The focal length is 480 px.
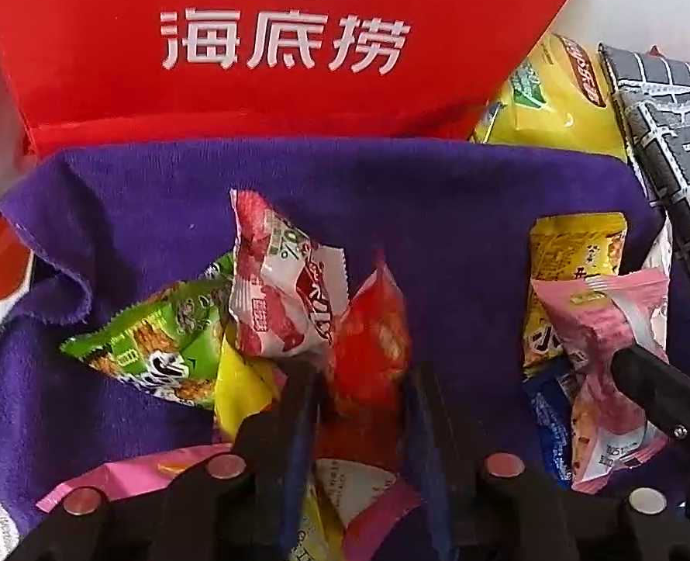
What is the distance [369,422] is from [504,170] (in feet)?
0.592

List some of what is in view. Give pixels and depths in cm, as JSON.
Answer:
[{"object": "red packet", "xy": [372, 352], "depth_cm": 11.6}]

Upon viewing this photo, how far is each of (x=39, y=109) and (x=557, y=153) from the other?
0.883 feet

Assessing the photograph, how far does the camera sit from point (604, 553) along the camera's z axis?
6.3 centimetres

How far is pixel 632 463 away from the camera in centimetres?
17.2

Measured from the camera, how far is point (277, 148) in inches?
8.11

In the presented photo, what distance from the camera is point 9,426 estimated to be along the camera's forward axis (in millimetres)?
130

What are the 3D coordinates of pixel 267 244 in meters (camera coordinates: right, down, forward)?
(-0.028, -0.013, 0.172)

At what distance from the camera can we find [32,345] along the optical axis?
14.4cm

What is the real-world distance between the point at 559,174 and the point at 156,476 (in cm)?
25.5

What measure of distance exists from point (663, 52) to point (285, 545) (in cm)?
53.2

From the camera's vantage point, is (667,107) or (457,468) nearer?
(457,468)

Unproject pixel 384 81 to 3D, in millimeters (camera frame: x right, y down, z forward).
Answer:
(16, -84, 189)

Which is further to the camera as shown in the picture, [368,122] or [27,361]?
[368,122]

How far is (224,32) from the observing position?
0.153 m

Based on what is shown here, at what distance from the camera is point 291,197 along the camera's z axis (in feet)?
0.733

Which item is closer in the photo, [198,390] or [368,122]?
[198,390]

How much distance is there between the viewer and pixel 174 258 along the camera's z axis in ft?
0.674
